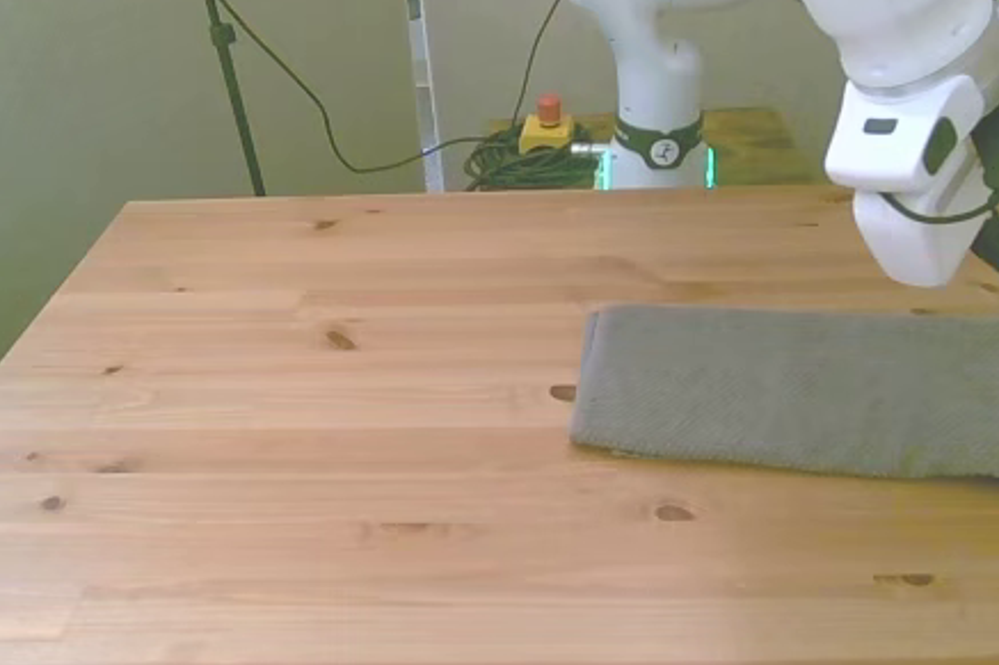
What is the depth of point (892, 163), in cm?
51.2
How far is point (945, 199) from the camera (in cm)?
54.7
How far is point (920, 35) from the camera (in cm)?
49.0
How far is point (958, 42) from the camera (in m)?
0.492
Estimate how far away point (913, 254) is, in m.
0.539
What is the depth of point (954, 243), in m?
0.556
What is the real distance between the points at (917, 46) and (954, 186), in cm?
10.2
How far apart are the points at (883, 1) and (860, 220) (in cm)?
13.8
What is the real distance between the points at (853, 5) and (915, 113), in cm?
7.6
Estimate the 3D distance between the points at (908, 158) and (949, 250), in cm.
8.3
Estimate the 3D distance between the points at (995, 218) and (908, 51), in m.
0.160
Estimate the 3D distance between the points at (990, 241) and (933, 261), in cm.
9.8
